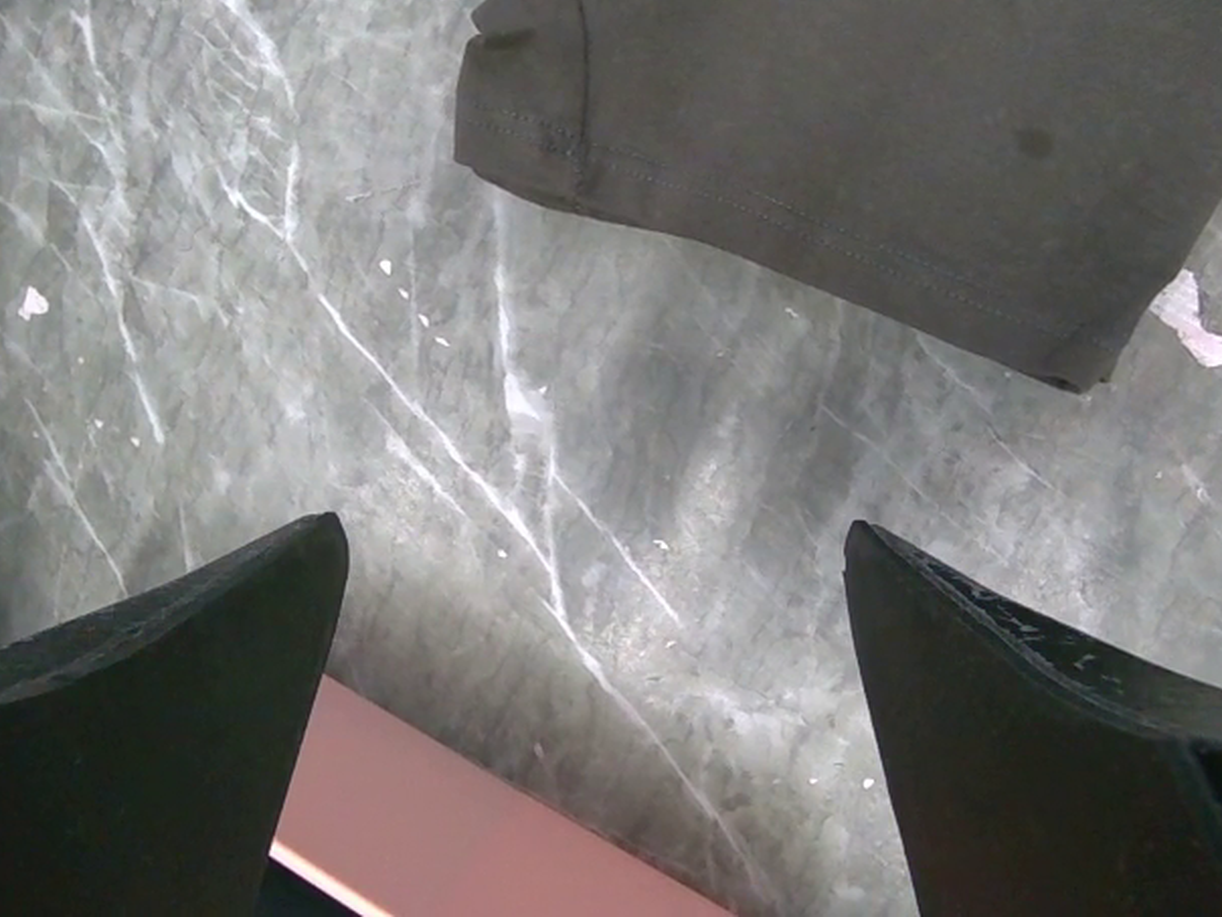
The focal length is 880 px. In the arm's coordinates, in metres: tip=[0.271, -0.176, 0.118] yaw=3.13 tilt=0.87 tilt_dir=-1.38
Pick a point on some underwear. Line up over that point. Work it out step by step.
Underwear: pixel (905, 108)
Spot straight below the gripper: (694, 484)
Gap right in the image: about 0.056 m
Gap up in the image: about 0.102 m
Image right, in the arm's axes = (cos(yaw), sin(yaw)) = (cos(3.13), sin(3.13)) = (-1.000, 0.012)
Image up, in the arm's axes = (-sin(yaw), cos(yaw)) = (-0.012, -1.000)
Move = gap right * image right + gap up * image up = 0.056 * (-1.000, 0.012) + 0.102 * (-0.012, -1.000) = (-0.057, -0.101) m
Target = tip + move = (0.271, -0.176) + (-0.057, -0.101) = (0.214, -0.277) m
Distance to move = sqrt((-0.057)^2 + (-0.101)^2) = 0.116 m
Lined up before the move (within 0.02 m)? 0.116 >= 0.02, so no
